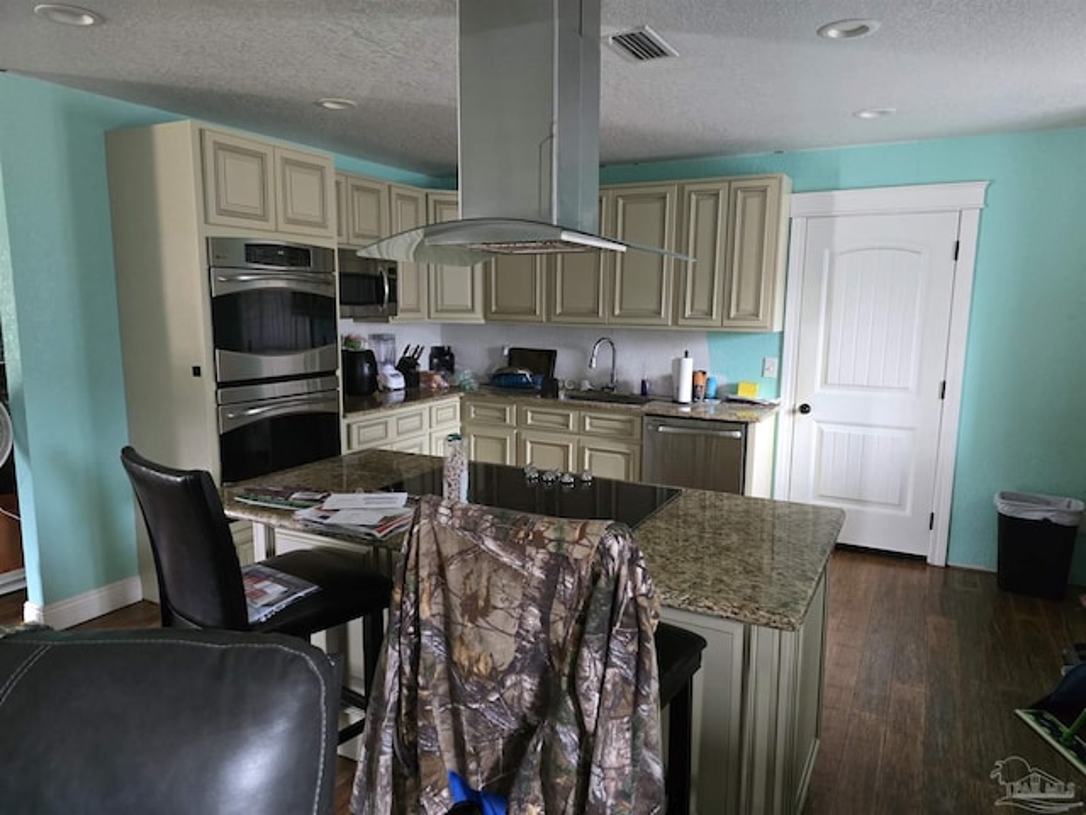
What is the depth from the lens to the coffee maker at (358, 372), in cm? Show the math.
Edge pixels: (360, 349), (360, 396)
Actual size parallel to the image plane ≈ 29.5 cm
Size in pixels = 396 - 349 = 47 px
Focal length ≈ 710 px
Depth = focal length × actual size / size in pixels = 710 × 29.5 / 47 = 445.6 cm
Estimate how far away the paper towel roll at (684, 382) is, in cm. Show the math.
Edge pixels: (683, 356), (681, 403)
Actual size parallel to the image plane ≈ 29.8 cm
Size in pixels = √((683 - 681)² + (403 - 356)²) = 47 px
Depth = focal length × actual size / size in pixels = 710 × 29.8 / 47 = 450.2 cm
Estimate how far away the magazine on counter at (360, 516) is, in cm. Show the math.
Edge pixels: (293, 515), (411, 515)
Actual size parallel to the image plane ≈ 34.7 cm
Size in pixels = 411 - 293 = 118 px
Depth = focal length × actual size / size in pixels = 710 × 34.7 / 118 = 208.8 cm
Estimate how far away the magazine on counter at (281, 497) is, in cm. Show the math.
Edge pixels: (232, 494), (324, 502)
Actual size parallel to the image plane ≈ 29.3 cm
Size in pixels = √((324 - 232)² + (502 - 494)²) = 92 px
Depth = focal length × actual size / size in pixels = 710 × 29.3 / 92 = 226.1 cm
